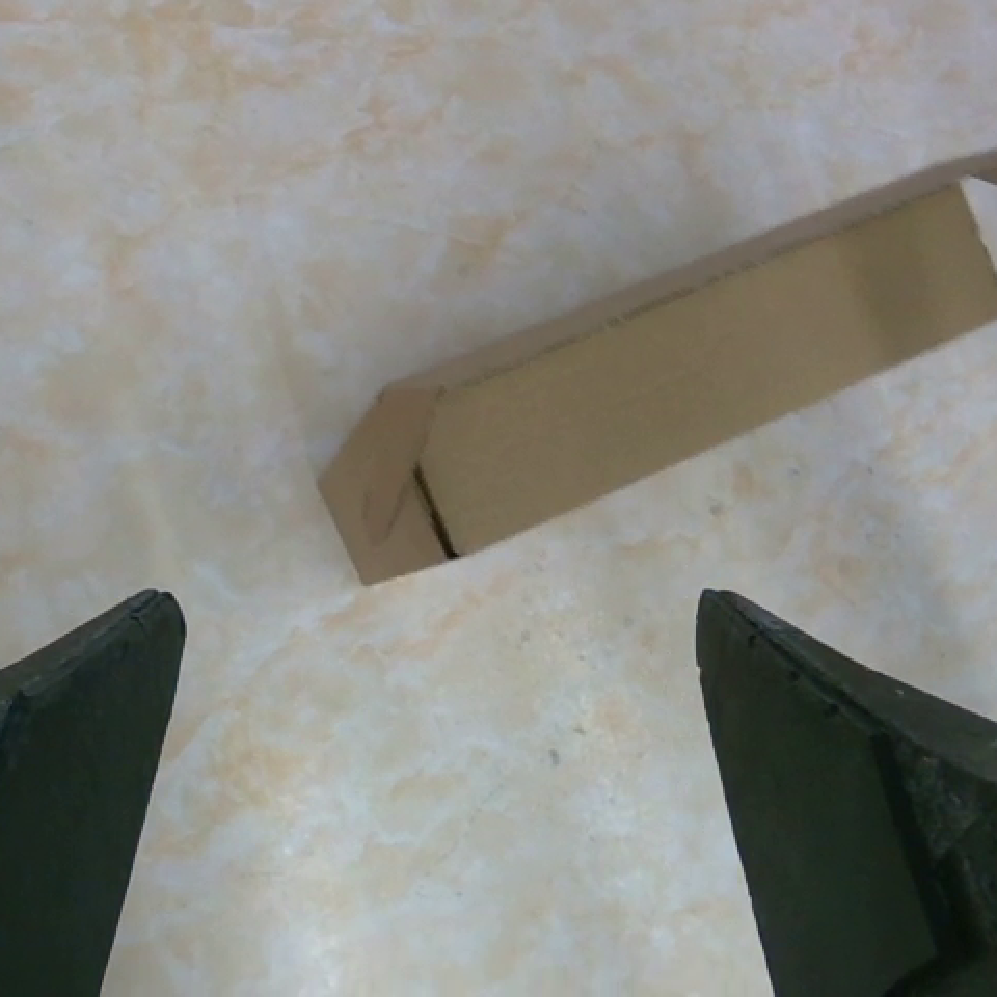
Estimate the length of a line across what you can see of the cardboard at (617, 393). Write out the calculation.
Physical size: about 30.6 cm
Endpoints: (331, 509), (984, 245)
Apparent size = sqrt((984 - 331)^2 + (509 - 245)^2) = 704 px
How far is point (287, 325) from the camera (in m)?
0.485
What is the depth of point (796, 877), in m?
0.109
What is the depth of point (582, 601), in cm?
49.4
